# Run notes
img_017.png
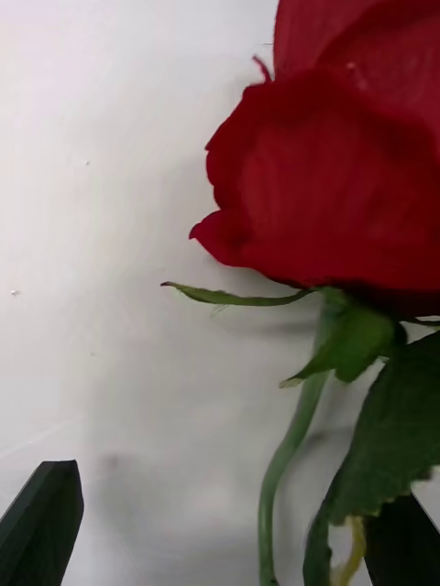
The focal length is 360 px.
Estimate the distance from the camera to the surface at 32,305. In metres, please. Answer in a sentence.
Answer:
The surface at 32,305 sits about 0.12 m away.
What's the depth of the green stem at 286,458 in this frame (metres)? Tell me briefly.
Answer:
0.12 m, roughly.
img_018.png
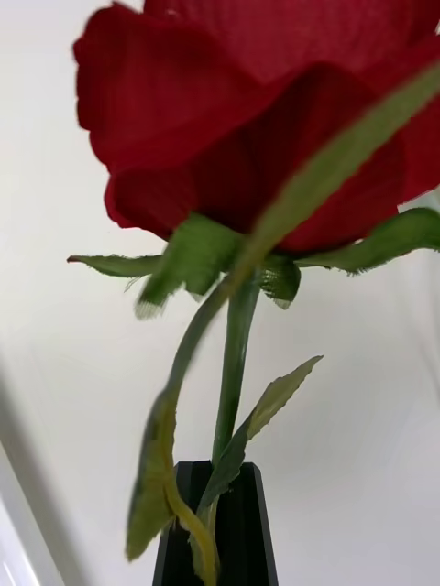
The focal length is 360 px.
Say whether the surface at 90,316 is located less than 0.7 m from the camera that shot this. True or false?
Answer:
True
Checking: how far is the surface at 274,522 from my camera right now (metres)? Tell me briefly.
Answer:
Depth: 0.32 m.
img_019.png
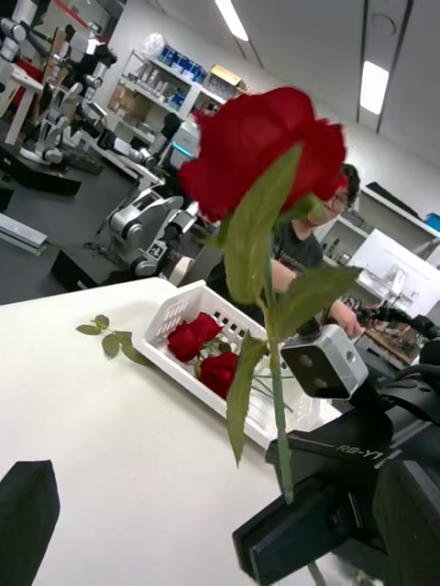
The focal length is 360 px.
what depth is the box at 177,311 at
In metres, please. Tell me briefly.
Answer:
Roughly 0.77 m from the viewpoint.
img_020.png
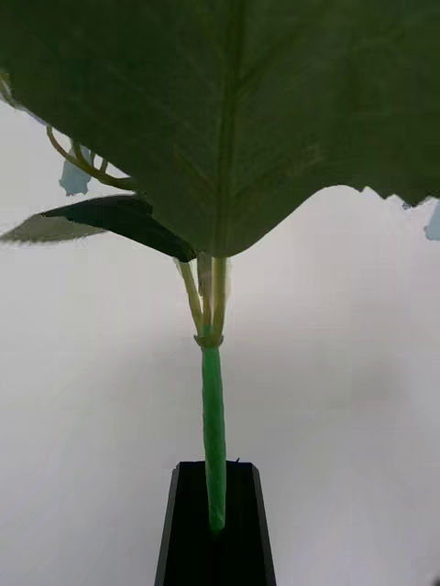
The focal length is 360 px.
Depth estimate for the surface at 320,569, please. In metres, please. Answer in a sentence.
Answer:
That's 0.40 m.
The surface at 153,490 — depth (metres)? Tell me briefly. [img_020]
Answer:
0.34 m.
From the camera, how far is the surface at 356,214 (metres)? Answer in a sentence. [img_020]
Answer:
The camera is 0.52 m from the surface at 356,214.
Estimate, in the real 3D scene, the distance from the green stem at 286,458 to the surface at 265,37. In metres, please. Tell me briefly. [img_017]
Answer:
Just about 0.14 m.
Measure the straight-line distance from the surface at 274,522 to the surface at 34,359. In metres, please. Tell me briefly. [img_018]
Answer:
Estimated: 0.25 m.
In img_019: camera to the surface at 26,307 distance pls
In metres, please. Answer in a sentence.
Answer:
It's roughly 0.61 m from the lens.
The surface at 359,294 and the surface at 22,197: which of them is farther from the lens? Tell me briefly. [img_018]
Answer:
Looks like the surface at 359,294.
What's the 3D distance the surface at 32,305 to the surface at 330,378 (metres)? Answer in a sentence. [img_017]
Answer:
The distance is about 0.10 m.
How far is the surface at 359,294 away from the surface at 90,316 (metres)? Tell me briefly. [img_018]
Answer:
Straight line: 0.23 m.
